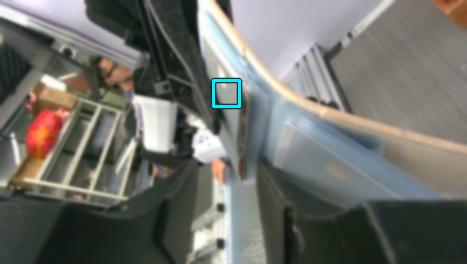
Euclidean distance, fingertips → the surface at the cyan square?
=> 4.7 cm
